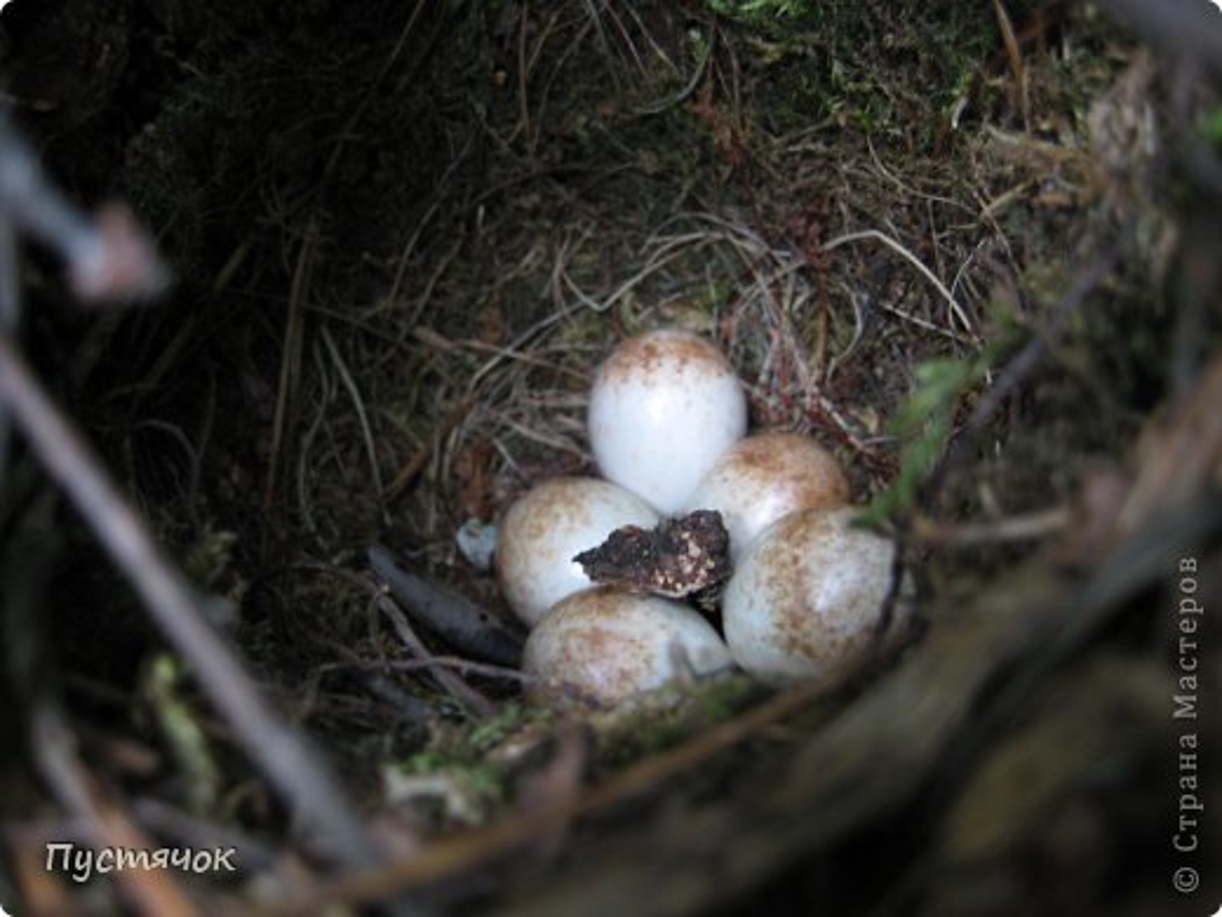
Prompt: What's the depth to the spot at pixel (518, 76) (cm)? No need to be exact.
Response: 19cm

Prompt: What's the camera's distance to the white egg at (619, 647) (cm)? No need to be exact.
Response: 16cm

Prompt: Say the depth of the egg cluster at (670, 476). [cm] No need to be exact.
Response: 18cm

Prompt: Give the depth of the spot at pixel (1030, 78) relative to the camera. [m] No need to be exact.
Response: 0.15m

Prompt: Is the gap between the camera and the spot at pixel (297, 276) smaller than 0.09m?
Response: no

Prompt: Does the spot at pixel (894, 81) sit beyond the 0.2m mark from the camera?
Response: no

